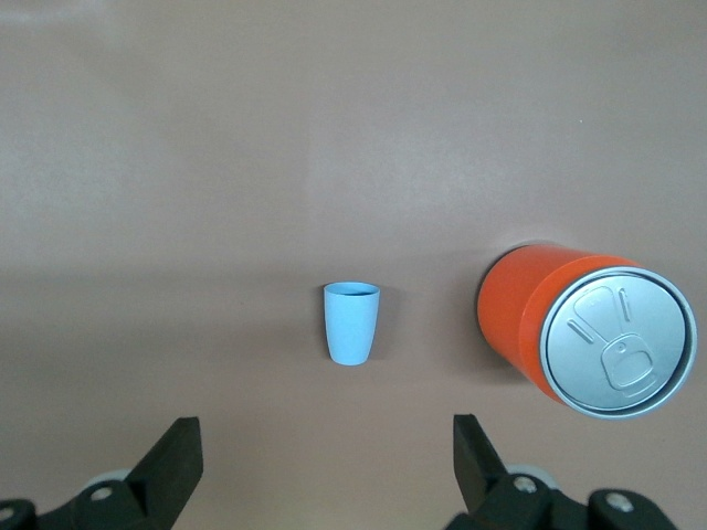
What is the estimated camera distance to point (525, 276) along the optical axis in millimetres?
523

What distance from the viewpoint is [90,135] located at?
61.8 centimetres

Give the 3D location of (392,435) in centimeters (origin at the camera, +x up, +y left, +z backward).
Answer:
(-26.9, -5.8, -67.8)

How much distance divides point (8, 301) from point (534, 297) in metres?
0.752

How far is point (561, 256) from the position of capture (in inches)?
19.87

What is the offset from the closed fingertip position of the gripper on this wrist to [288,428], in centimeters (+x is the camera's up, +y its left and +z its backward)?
(-19.8, 9.6, -51.3)

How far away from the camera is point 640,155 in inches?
24.48

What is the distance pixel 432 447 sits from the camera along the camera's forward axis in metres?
0.680

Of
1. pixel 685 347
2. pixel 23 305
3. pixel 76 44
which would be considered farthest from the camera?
pixel 23 305

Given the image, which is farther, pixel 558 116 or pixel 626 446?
pixel 626 446

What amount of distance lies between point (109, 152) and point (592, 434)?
2.819 feet

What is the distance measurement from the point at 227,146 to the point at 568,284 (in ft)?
1.595

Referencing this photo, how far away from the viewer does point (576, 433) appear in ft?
2.220

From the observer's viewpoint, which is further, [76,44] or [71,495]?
[71,495]

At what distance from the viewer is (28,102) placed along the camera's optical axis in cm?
61.2

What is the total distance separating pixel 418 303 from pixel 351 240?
139 mm

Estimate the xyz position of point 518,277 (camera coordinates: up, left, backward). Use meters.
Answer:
(-0.014, -0.205, -0.538)

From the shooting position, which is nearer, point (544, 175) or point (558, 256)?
point (558, 256)

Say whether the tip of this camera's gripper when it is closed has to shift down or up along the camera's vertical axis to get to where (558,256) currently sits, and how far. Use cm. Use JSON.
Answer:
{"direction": "up", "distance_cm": 7.2}

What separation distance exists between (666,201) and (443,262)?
0.343m

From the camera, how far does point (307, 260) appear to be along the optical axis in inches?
25.28

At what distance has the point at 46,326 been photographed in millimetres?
654

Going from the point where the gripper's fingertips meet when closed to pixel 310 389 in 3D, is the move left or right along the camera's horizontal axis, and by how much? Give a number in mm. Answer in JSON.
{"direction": "left", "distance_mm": 60}

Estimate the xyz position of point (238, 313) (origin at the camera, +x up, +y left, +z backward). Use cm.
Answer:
(-7.1, 18.0, -65.3)

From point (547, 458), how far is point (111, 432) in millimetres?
701

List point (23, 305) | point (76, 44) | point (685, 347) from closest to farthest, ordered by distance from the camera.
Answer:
point (685, 347) → point (76, 44) → point (23, 305)

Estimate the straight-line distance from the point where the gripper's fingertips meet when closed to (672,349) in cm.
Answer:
44.8
